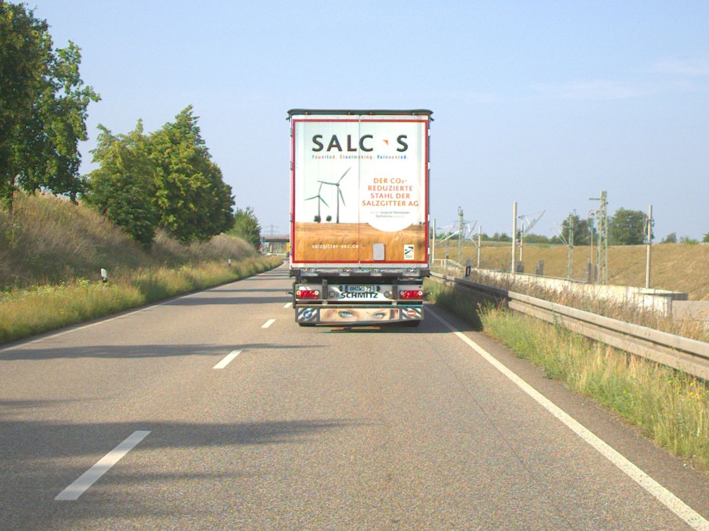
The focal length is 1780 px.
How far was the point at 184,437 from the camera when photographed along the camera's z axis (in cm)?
1451

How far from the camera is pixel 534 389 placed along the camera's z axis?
19.7 m

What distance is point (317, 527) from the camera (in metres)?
9.81

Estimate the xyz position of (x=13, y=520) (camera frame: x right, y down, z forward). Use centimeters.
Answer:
(-193, 144, 1013)

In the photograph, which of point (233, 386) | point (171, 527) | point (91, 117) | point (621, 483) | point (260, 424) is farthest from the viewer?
point (91, 117)

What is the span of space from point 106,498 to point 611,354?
35.0 feet

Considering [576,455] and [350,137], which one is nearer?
[576,455]

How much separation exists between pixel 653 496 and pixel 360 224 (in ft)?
66.5

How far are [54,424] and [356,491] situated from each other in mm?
5004

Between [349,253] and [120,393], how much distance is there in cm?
1249

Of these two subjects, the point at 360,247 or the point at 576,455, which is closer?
the point at 576,455

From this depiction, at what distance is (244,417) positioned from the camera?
1621cm

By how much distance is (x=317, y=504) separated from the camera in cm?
1080

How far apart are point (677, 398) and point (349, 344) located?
45.5 ft

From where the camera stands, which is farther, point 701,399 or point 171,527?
point 701,399

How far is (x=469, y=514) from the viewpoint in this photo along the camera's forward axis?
10368 mm

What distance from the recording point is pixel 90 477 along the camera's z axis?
39.2 ft

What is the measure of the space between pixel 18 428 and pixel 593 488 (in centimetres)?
584

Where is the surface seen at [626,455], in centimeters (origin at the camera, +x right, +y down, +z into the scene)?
(206, 143, 1341)

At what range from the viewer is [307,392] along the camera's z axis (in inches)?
754

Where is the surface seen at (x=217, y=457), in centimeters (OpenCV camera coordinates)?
(-101, 141, 1312)

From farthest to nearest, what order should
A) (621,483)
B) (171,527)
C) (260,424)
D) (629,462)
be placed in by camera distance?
(260,424) → (629,462) → (621,483) → (171,527)

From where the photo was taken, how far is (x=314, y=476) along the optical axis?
12077 mm
